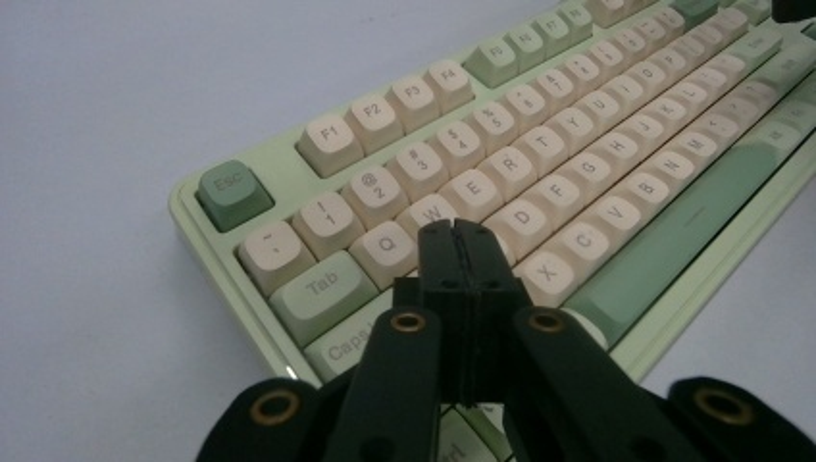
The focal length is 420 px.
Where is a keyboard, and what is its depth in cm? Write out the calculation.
Location: (605, 135)
Edges: (170, 197), (801, 186)
Size in the image = √((801 − 170)² + (197 − 186)²) = 631 px
Real size ≈ 23.8 cm
Distance = focal length × real size / size in the image = 420 × 23.8 / 631 = 15.8 cm
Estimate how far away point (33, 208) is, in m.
0.167
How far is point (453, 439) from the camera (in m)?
0.099
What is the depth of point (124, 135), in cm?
19.3
